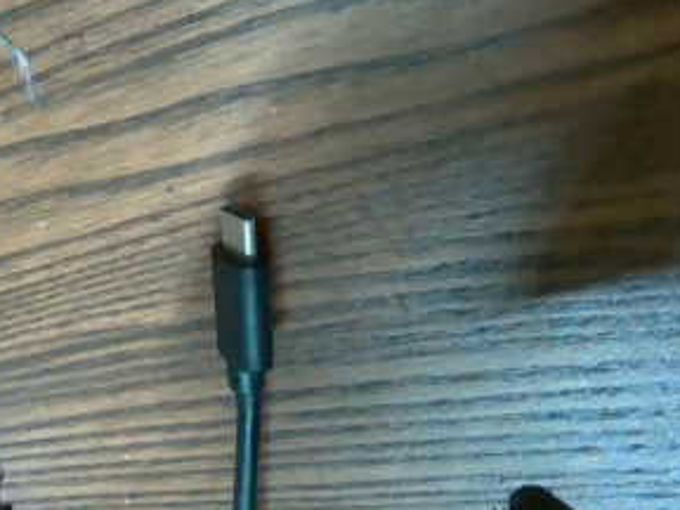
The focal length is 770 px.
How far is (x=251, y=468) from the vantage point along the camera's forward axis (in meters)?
0.143

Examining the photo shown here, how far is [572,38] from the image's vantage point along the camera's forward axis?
103 mm

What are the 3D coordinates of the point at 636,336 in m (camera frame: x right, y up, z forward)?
(0.044, -0.012, 0.118)

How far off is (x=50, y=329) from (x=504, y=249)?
0.296 ft

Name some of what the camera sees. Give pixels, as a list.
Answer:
- long thin black charger cable (239, 331)

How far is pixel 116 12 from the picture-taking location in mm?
118

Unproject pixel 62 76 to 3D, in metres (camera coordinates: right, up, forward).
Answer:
(-0.047, 0.030, 0.125)

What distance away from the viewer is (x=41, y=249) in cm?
14.2

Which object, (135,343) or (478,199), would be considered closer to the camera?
(478,199)

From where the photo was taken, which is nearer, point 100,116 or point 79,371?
point 100,116

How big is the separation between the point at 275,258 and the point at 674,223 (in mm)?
60

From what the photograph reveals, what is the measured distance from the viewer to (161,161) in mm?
127

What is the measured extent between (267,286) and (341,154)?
0.081 feet

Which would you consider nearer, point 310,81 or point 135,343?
point 310,81

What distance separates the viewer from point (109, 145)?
129mm

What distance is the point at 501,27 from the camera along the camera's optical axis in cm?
10.5

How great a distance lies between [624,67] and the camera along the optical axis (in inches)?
4.05

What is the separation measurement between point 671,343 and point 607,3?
50 millimetres
